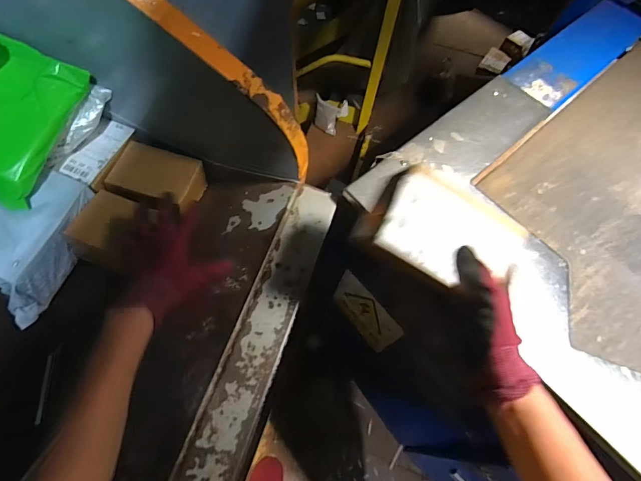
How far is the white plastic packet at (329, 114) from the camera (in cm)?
169.7
